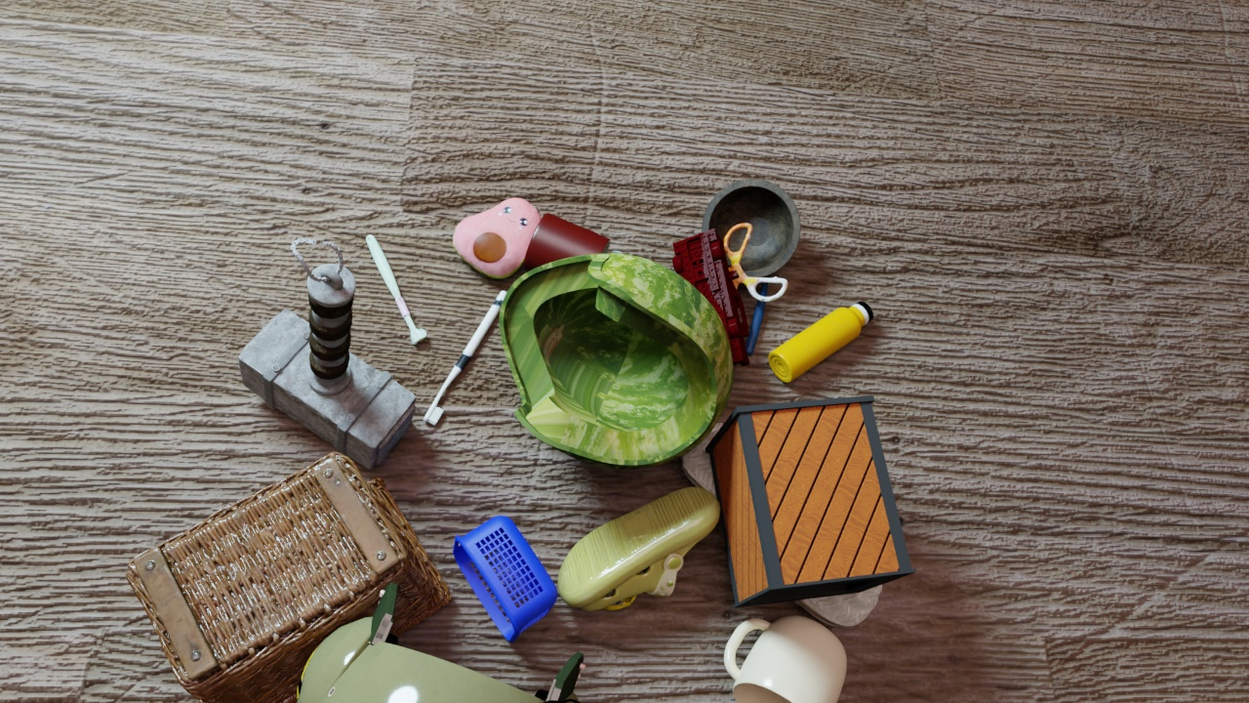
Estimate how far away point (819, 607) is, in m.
0.962
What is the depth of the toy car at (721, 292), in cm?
106.6
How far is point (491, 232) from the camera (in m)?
1.058
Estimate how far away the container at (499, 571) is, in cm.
90.6
